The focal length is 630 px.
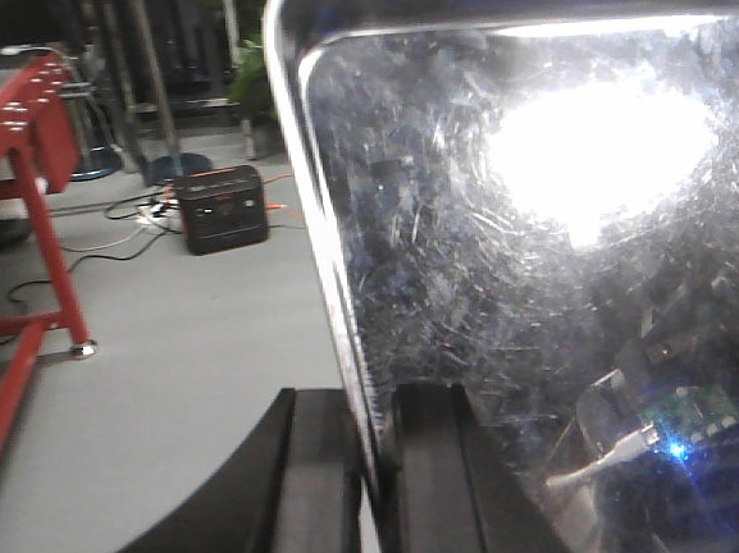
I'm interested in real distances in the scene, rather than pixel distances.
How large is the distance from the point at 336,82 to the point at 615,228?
0.380 ft

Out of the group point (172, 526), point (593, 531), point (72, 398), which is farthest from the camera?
point (72, 398)

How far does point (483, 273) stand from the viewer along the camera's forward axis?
219 millimetres

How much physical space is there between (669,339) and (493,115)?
101 millimetres

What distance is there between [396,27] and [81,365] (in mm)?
1923

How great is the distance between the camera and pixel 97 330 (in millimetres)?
2040

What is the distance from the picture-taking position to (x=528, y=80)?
0.229 meters

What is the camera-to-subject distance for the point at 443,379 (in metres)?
0.192

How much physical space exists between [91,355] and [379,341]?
6.362 ft

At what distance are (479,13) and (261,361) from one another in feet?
5.641

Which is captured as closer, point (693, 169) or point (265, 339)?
point (693, 169)

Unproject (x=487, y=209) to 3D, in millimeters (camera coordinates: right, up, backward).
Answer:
(42, 24, -222)

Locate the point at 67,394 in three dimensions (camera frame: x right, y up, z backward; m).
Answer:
(-0.845, -0.330, -1.787)

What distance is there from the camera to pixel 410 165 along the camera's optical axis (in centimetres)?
21.4

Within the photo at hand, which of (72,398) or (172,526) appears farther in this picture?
(72,398)

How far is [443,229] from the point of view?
0.708 feet

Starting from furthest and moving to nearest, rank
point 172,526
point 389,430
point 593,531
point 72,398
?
point 72,398
point 593,531
point 389,430
point 172,526

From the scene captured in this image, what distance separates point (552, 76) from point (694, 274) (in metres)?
0.090

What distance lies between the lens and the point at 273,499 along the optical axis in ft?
0.277

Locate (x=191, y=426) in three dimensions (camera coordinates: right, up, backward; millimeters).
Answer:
(-458, -387, -1649)

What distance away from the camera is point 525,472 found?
18.4cm

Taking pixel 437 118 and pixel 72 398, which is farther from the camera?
pixel 72 398

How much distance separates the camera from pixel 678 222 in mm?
239
